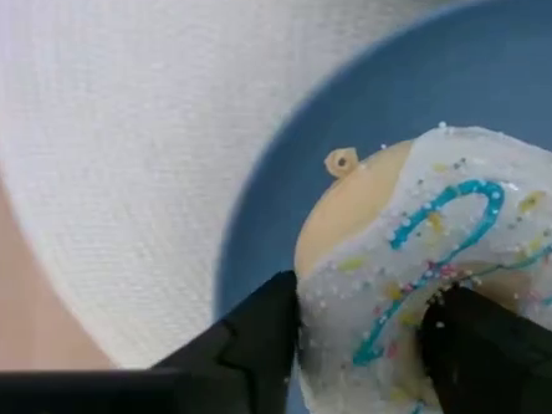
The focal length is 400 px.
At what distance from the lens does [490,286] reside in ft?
0.260

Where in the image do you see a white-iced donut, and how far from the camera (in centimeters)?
(474, 255), 7.6 centimeters

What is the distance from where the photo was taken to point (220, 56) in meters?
0.149

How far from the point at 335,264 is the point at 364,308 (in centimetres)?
1.1

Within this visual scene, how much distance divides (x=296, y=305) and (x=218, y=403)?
1.86 inches

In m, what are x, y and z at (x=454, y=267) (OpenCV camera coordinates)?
(0.036, 0.012, 0.078)

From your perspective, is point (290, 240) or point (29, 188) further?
point (29, 188)

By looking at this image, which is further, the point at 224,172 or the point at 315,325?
the point at 224,172

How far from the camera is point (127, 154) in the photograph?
6.55 inches

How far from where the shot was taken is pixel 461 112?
11.8 cm

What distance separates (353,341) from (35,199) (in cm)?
15.7

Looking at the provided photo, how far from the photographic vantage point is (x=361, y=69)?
112 mm

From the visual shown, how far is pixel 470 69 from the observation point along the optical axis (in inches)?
4.43

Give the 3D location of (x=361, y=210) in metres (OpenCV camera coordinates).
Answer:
(0.017, 0.001, 0.080)

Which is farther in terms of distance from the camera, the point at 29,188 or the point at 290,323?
the point at 29,188

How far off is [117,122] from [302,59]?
0.077m

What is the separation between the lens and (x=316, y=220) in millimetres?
88

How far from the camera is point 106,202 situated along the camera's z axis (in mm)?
173
